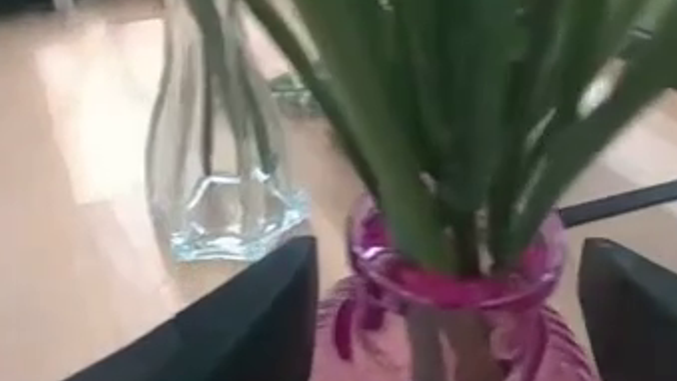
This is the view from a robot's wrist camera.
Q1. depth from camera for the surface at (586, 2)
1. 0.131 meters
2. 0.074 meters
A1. 2

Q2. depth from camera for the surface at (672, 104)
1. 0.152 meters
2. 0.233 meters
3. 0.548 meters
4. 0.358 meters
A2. 4

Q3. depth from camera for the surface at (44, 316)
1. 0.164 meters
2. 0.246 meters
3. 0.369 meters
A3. 2

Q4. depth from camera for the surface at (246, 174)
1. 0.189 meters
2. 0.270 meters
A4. 2

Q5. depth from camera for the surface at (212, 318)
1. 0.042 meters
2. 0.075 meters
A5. 2

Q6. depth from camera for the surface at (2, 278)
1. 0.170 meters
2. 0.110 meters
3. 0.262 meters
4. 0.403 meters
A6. 3

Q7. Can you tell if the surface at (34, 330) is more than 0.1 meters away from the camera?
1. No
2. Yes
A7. 2

